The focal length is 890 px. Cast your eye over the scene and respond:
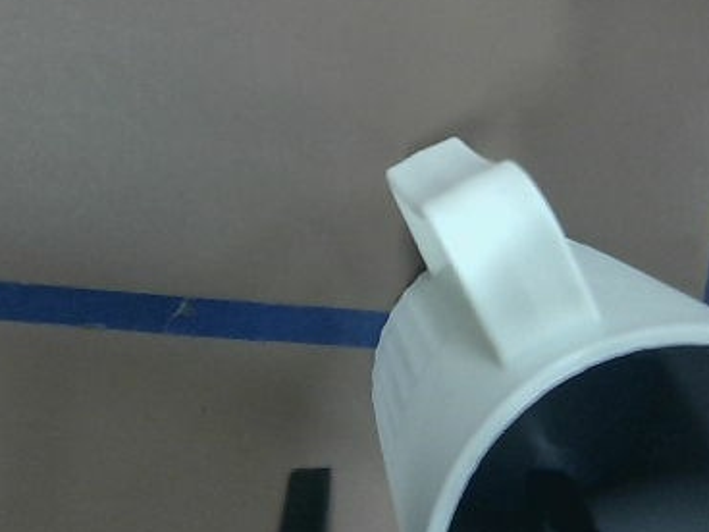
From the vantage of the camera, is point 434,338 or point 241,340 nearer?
point 434,338

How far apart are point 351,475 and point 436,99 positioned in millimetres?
100

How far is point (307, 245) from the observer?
0.22 m

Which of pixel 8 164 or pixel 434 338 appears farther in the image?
pixel 8 164

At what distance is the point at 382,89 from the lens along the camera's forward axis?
0.22 m

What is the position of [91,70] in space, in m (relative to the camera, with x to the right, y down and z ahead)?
(-0.062, -0.046, 0.209)

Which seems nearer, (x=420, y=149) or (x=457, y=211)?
(x=457, y=211)

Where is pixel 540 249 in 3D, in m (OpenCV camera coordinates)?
(0.029, -0.003, 0.140)

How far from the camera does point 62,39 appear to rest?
0.21 m

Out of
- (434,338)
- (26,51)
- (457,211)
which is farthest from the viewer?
(26,51)

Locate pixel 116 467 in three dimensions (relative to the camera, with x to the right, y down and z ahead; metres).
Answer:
(-0.061, 0.051, 0.232)

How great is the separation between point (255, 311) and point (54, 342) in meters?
0.05

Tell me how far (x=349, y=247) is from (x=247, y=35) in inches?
2.27

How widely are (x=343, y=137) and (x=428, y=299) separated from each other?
4.6 cm

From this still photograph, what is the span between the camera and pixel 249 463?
235 millimetres

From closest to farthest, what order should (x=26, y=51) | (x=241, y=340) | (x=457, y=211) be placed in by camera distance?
1. (x=457, y=211)
2. (x=26, y=51)
3. (x=241, y=340)

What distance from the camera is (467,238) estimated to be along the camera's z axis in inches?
5.51

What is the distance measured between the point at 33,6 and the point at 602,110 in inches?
5.49

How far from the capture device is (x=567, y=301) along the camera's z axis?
14.2 centimetres

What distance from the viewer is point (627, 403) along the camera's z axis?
22.7cm

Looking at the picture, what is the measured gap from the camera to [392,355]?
206 mm

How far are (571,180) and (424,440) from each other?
99 millimetres

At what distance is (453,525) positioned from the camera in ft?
0.68
